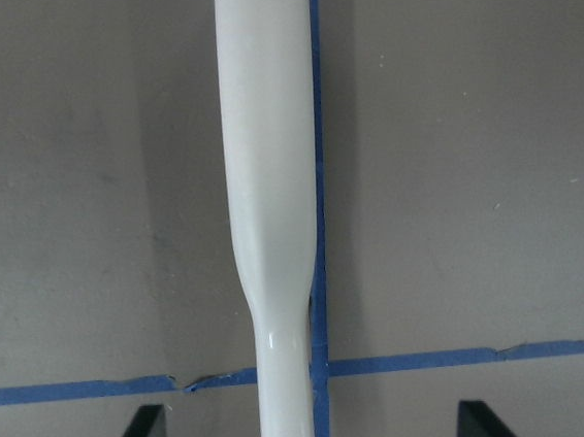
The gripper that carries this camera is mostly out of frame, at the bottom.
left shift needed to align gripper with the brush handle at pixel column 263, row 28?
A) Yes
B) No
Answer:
A) Yes
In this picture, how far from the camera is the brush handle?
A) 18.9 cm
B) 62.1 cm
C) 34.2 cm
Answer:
A) 18.9 cm
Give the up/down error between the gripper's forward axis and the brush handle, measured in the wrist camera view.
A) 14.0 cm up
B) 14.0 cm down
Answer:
A) 14.0 cm up
